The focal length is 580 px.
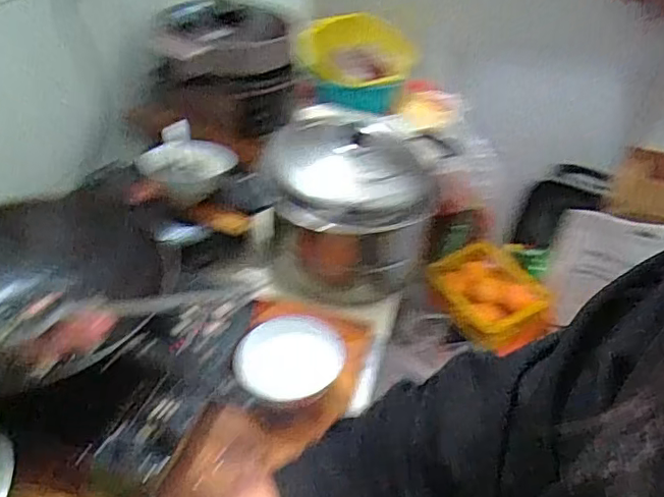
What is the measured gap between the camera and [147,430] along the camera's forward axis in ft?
2.081

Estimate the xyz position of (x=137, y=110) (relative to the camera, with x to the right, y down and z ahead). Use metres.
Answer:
(-0.371, -0.264, 1.103)

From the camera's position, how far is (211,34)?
106.4 cm

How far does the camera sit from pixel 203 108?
3.636 ft

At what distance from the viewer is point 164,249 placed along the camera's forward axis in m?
0.927

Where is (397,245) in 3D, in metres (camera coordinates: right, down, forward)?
(0.097, -0.004, 0.854)

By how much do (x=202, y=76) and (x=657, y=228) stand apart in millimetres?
1103

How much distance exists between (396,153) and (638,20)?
0.802 meters

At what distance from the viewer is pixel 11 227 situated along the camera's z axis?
83.3cm

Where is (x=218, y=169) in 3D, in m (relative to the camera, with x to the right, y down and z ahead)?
(-0.188, -0.131, 0.956)

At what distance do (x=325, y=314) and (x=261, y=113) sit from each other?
0.489m

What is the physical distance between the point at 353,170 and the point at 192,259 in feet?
1.022

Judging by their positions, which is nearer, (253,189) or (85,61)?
(253,189)

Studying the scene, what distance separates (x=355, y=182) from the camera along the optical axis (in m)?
0.836

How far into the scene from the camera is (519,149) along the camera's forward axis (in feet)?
4.943

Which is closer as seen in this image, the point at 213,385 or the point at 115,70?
the point at 213,385

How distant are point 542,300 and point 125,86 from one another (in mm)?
1106

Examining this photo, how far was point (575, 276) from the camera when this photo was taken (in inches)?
57.75

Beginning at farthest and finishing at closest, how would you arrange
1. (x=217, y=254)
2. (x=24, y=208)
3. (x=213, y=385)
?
(x=217, y=254) > (x=24, y=208) > (x=213, y=385)

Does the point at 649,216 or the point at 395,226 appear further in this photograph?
the point at 649,216

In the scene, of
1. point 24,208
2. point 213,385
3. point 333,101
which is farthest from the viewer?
point 333,101

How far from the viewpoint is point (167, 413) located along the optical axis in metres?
0.648

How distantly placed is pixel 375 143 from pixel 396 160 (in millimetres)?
53
